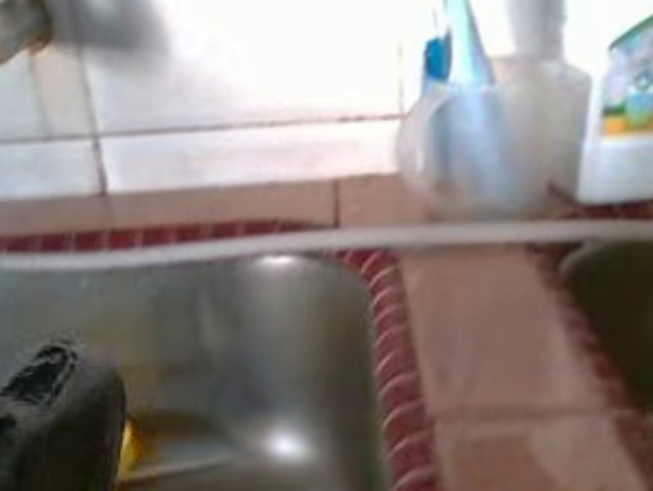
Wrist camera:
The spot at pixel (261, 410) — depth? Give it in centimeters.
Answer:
Roughly 51.2 cm
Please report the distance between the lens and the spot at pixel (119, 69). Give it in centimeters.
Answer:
Roughly 54.2 cm
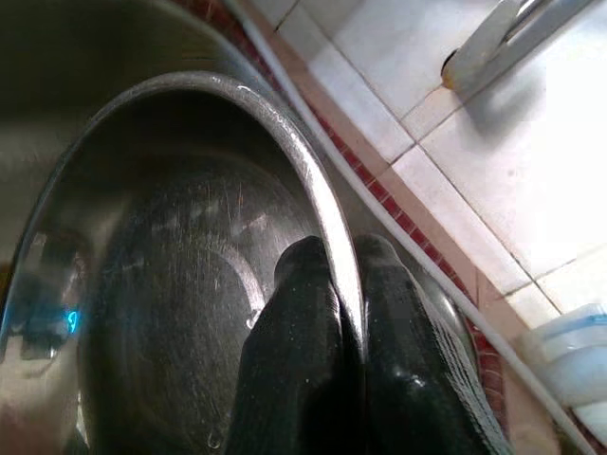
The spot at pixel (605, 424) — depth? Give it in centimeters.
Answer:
Roughly 34.4 cm
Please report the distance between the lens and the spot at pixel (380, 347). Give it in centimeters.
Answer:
Roughly 5.9 cm
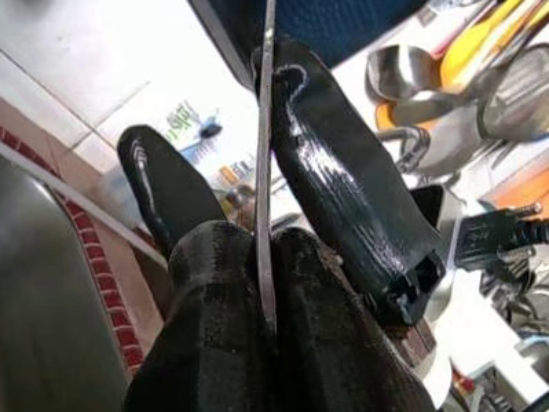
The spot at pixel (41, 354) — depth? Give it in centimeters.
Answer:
Roughly 45.4 cm
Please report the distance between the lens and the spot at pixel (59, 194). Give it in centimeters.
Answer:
Roughly 51.8 cm
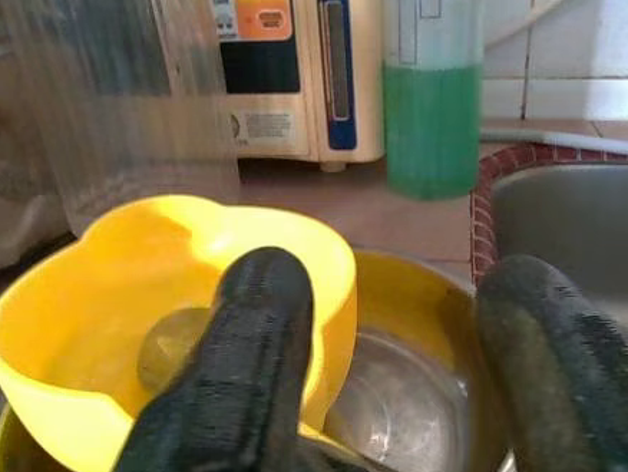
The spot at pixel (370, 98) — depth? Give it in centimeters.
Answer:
Roughly 34.8 cm
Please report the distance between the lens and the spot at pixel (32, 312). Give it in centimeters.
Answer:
Roughly 18.0 cm
